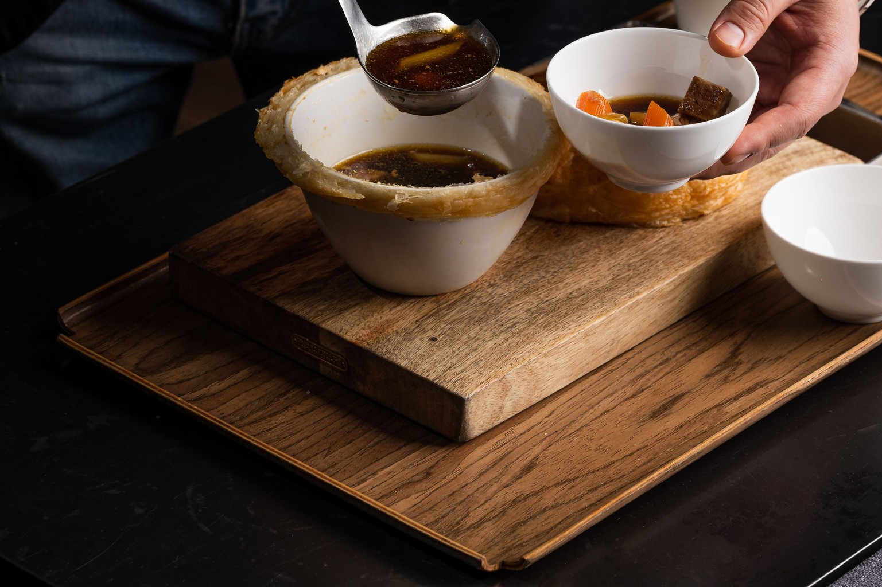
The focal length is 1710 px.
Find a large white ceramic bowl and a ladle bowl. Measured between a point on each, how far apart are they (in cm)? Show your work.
Large white ceramic bowl: pixel (411, 214), depth: about 90.1 cm
Ladle bowl: pixel (430, 97), depth: about 93.0 cm
Offset in the image plane: about 6.5 cm
Depth offset = 93.0 - 90.1 = 2.9 cm
Total distance = sqrt(offset in the image plane^2 + depth offset^2) = sqrt(6.5^2 + 2.9^2) = 7.1 cm
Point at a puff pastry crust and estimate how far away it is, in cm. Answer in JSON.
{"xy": [622, 204], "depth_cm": 100.2}
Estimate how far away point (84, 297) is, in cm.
98.7
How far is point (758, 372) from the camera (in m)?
0.949
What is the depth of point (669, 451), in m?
0.897
